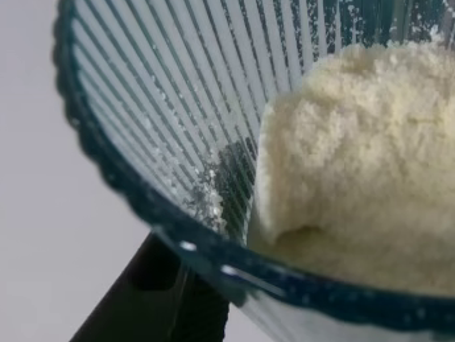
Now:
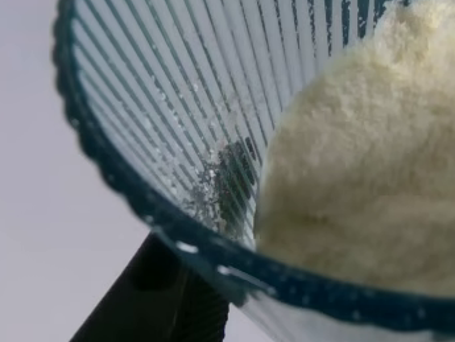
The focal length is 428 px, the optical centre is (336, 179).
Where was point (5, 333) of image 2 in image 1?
out of view
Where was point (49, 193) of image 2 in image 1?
out of view
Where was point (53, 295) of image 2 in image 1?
out of view
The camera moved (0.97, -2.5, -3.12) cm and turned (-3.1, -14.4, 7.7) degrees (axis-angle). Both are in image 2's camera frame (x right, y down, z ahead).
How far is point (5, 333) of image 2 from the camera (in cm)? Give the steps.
In image 1: out of view, so can't triangulate
Depth by eye ≈ 36.5 cm
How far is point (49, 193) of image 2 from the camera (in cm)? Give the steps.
In image 1: out of view, so can't triangulate
Depth by eye ≈ 36.4 cm
